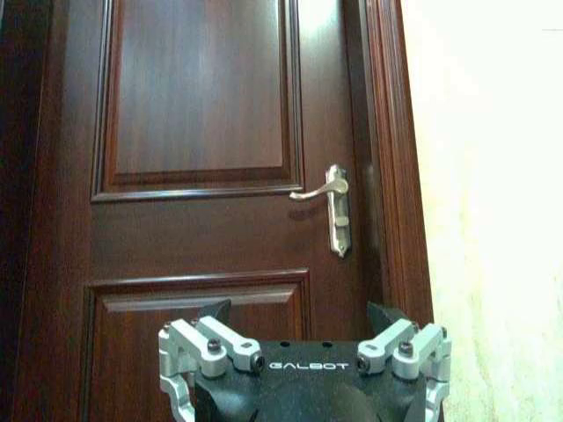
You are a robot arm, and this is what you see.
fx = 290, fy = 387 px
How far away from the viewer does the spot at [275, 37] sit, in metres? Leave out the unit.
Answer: 0.656
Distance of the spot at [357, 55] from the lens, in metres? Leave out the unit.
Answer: 0.623
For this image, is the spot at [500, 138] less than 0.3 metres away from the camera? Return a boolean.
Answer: false
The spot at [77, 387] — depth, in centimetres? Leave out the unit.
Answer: 52.9
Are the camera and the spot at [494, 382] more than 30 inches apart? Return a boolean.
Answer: false
